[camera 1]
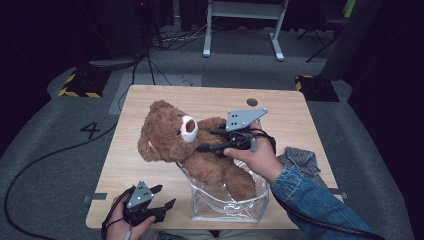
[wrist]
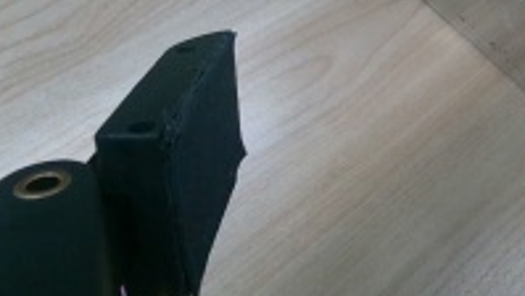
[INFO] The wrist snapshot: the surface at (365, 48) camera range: 0.19 m.
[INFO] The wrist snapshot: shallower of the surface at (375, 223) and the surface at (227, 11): The surface at (375, 223).
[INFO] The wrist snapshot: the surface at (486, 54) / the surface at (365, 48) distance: 0.04 m.
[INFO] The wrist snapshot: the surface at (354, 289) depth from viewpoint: 0.15 m.
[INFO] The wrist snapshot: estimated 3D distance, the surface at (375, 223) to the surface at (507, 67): 0.07 m.
